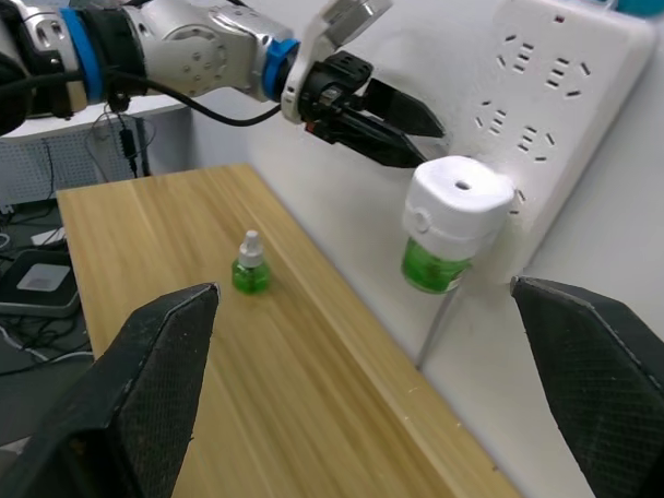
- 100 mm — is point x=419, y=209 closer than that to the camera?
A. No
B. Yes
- A.
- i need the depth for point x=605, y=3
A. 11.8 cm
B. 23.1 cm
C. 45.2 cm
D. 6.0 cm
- B.
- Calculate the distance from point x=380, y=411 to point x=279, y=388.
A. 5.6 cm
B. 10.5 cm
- B.
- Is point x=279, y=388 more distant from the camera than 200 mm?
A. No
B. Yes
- B.
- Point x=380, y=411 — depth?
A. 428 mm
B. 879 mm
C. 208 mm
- A.
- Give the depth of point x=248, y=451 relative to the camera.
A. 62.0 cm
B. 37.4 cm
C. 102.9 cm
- B.
